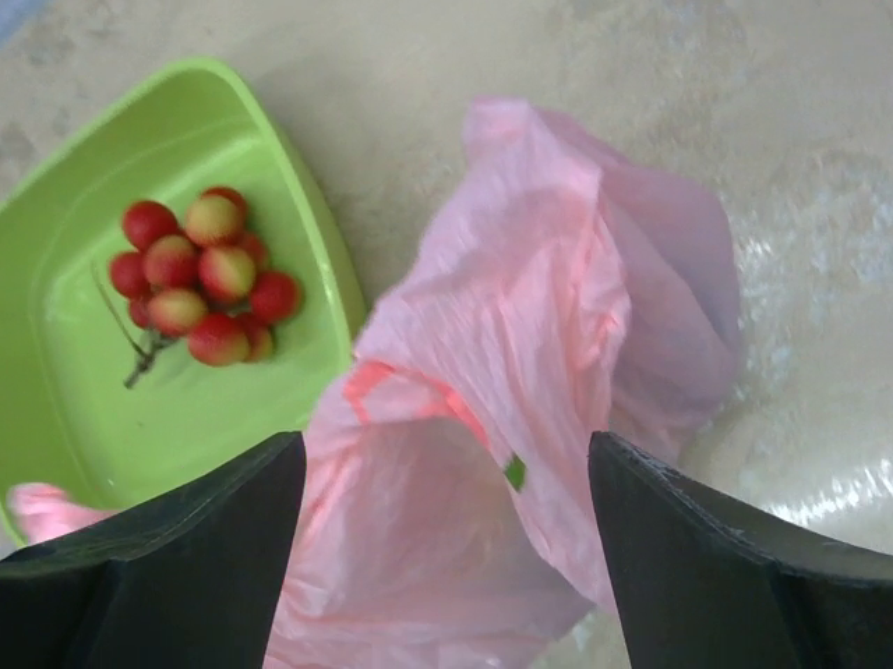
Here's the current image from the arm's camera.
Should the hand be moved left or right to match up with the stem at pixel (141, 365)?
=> left
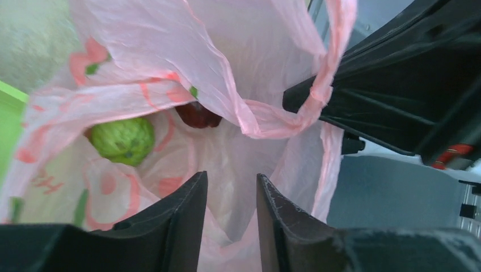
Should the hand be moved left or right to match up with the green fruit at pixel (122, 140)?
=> left
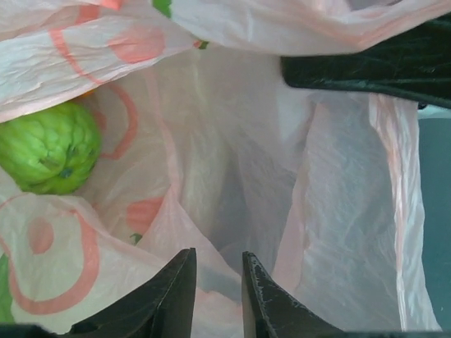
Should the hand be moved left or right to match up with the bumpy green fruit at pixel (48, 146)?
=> left
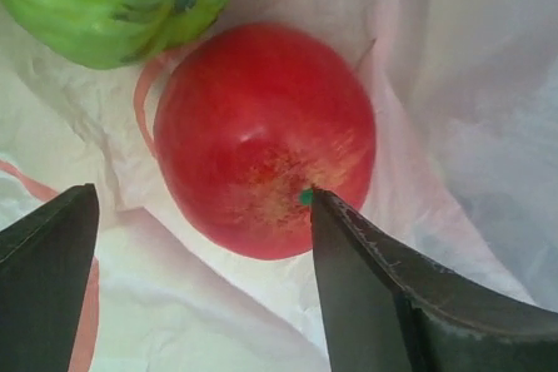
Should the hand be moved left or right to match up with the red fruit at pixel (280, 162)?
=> right
